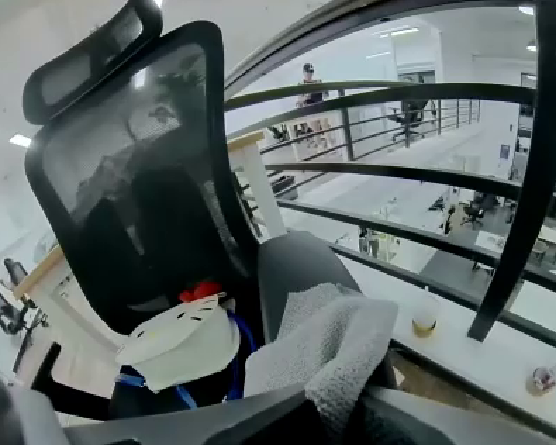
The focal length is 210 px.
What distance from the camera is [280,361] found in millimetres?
120

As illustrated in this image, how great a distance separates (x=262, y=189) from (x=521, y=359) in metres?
1.005

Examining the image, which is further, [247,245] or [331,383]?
[247,245]

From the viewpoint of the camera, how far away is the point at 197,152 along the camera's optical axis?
390mm

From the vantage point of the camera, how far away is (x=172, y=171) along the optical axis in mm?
397

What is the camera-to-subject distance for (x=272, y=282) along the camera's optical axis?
0.201 meters

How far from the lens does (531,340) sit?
28.9 centimetres

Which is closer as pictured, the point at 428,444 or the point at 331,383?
the point at 428,444

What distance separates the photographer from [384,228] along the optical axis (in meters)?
0.598

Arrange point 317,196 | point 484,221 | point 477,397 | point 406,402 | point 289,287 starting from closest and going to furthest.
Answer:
point 406,402 < point 289,287 < point 477,397 < point 317,196 < point 484,221

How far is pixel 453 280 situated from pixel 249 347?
3658mm

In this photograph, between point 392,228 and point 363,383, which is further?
point 392,228

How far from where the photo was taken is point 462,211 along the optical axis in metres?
4.086

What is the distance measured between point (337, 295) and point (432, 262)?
12.896 ft

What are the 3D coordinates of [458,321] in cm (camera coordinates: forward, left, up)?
(48.6, -59.0, -30.7)

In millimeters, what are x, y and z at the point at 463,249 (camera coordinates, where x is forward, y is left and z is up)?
(395, -449, -43)

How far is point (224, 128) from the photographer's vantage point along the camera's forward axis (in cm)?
38.3

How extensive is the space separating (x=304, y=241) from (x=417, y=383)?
2.206 ft

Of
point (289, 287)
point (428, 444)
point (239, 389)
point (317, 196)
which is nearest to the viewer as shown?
point (428, 444)

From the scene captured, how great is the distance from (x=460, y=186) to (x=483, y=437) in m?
0.486

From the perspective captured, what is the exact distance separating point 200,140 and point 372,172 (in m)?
0.415

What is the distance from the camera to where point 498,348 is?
13.57 inches

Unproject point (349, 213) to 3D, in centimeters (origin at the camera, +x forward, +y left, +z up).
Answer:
(72.4, -24.5, 3.8)
